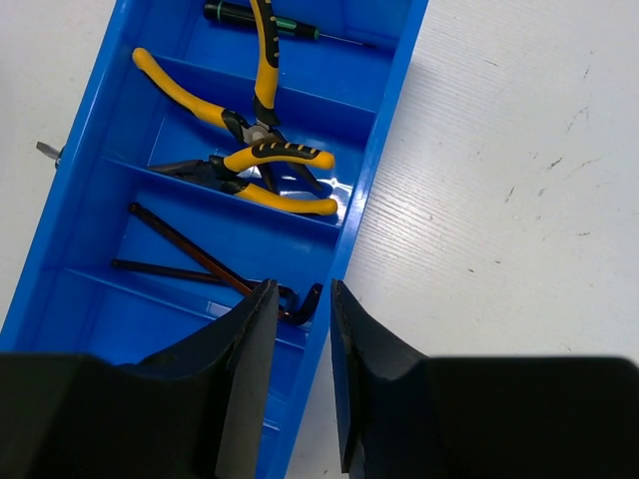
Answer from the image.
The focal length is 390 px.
please estimate depth for the point at column 401, row 26
Answer: 28.7 cm.
I'd like the distance from the camera to the point at column 123, row 71.
Answer: 27.1 cm.
What is the distance between the camera and the point at column 605, row 57?
Answer: 31.6 cm.
Under 53 cm from the camera, the point at column 42, row 313? Answer yes or no.
Answer: Yes.
